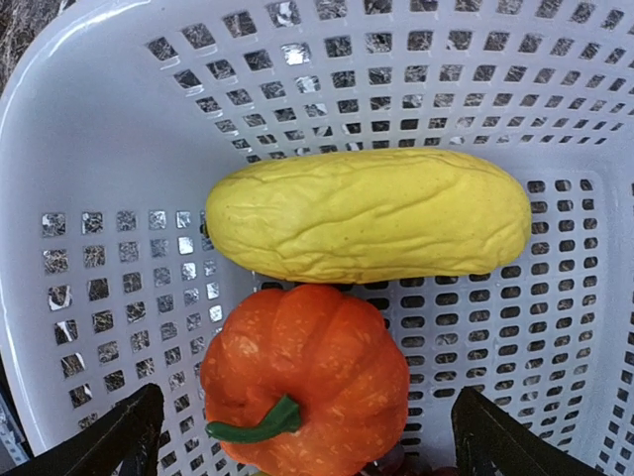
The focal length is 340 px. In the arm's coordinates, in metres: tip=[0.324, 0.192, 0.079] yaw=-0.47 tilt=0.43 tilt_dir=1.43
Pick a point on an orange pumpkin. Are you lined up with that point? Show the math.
Orange pumpkin: pixel (304, 376)
Going straight down, the gripper lands at: (310, 405)
Offset right in the picture ~ -0.002 m
Offset up in the picture ~ 0.011 m
Picture right, in the arm's axes = (cos(yaw), sin(yaw)) = (cos(-0.47), sin(-0.47)) = (0.892, -0.453)
Picture up, in the arm's axes = (-sin(yaw), cos(yaw)) = (0.453, 0.892)
Move = offset right * picture right + offset up * picture up = -0.002 * (0.892, -0.453) + 0.011 * (0.453, 0.892) = (0.003, 0.011) m
New position = tip + move = (0.324, 0.192) + (0.003, 0.011) = (0.327, 0.203) m
Distance to move = sqrt(0.003**2 + 0.011**2) = 0.011 m
Lined up (within 0.02 m)? 0.011 < 0.02, so yes
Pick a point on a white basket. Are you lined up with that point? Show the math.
White basket: pixel (117, 141)
Going straight down, the gripper lands at: (310, 405)
Offset right in the picture ~ -0.056 m
Offset up in the picture ~ 0.081 m
Picture right, in the arm's axes = (cos(yaw), sin(yaw)) = (cos(-0.47), sin(-0.47)) = (0.892, -0.453)
Picture up, in the arm's axes = (-sin(yaw), cos(yaw)) = (0.453, 0.892)
Move = offset right * picture right + offset up * picture up = -0.056 * (0.892, -0.453) + 0.081 * (0.453, 0.892) = (-0.013, 0.098) m
New position = tip + move = (0.324, 0.192) + (-0.013, 0.098) = (0.311, 0.290) m
Distance to move = sqrt((-0.013)**2 + 0.098**2) = 0.099 m
Lined up (within 0.02 m)? 0.099 >= 0.02, so no
